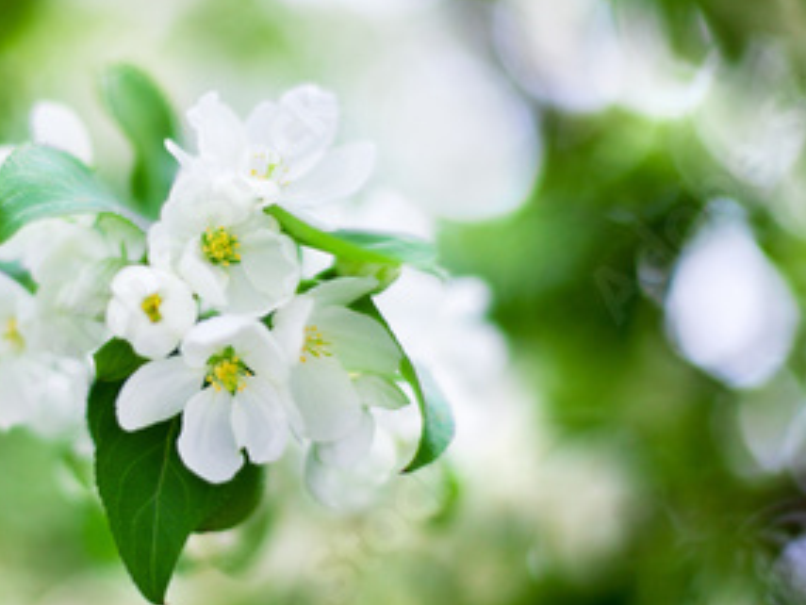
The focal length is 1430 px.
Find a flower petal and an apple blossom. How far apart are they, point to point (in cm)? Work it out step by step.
Flower petal: pixel (332, 176), depth ~ 30.1 cm
Apple blossom: pixel (216, 397), depth ~ 28.6 cm
Gap across the image ~ 5.1 cm
Depth gap = 30.1 - 28.6 = 1.5 cm
Distance = sqrt(gap across the image**2 + depth gap**2) = sqrt(5.1**2 + 1.5**2) = 5.3 cm
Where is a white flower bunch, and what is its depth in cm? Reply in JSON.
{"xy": [185, 312], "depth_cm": 27.7}
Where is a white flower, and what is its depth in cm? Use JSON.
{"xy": [278, 148], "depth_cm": 30.1}
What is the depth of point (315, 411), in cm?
28.8
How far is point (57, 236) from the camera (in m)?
0.30
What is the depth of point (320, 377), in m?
0.29
